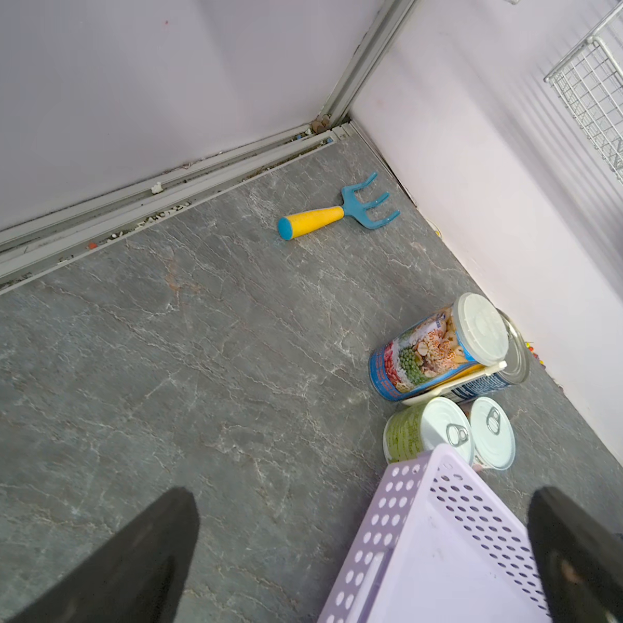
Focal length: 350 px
The green can at 433,422 is located twenty-nine centimetres from the end effector's fingertips.
I need to move sideways to line up with the tall can at 461,338, and the move is nine centimetres right.
The off-center distance of the basket at 441,561 from the gripper centerline is eight centimetres right.
